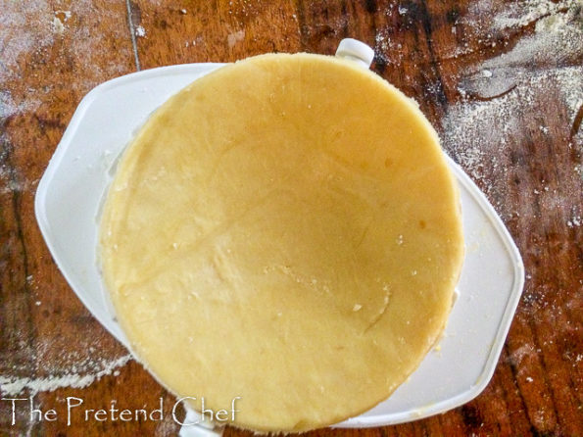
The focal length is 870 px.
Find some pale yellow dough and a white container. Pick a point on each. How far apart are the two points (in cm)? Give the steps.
Pale yellow dough: pixel (283, 242), depth: about 28.3 cm
White container: pixel (90, 185), depth: about 31.0 cm
Gap in the image plane: about 7.2 cm
Depth gap = 31.0 - 28.3 = 2.7 cm
Distance = sqrt(gap in the image plane^2 + depth gap^2) = sqrt(7.2^2 + 2.7^2) = 7.7 cm
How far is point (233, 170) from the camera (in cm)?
27.9
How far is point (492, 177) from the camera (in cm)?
36.5
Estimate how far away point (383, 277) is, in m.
0.284
